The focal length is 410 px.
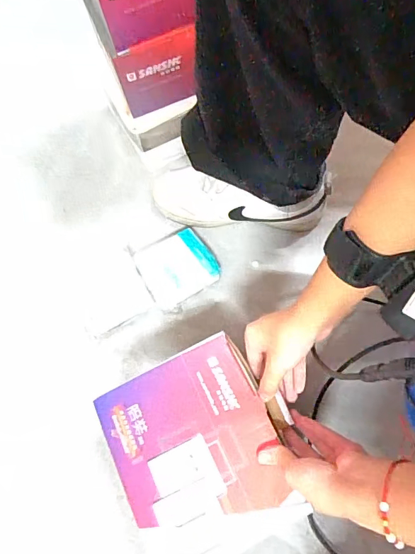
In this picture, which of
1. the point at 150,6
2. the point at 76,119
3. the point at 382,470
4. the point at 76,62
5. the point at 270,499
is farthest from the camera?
the point at 76,119

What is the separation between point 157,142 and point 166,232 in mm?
143

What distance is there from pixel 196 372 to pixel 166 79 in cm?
36.0

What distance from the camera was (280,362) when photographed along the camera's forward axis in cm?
38.5

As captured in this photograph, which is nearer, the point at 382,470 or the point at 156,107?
the point at 382,470

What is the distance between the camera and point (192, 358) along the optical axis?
42.9 cm

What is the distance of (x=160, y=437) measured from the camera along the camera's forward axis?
0.404 meters

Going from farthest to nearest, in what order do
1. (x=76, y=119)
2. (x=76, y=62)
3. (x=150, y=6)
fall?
(x=76, y=119), (x=76, y=62), (x=150, y=6)

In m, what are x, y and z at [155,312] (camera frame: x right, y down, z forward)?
(-0.069, 0.048, 0.551)

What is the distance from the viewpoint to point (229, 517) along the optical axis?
0.384 meters

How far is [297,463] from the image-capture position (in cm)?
35.5

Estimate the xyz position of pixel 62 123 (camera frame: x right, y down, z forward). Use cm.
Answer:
(-22.5, -23.8, 64.5)

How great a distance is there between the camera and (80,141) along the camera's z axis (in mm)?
644

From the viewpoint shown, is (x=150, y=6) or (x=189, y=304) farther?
(x=189, y=304)

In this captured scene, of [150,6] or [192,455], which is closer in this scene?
[192,455]

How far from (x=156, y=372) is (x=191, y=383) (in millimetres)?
39

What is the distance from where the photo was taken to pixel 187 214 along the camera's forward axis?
22.87 inches

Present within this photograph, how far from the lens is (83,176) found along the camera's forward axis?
0.639 metres

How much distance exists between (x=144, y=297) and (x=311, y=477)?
308mm

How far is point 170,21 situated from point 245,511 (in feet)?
1.679

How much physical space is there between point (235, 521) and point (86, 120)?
0.573 meters

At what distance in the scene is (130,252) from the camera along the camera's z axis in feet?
1.899

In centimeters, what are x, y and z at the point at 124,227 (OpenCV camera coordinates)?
(-12.1, -7.3, 60.7)
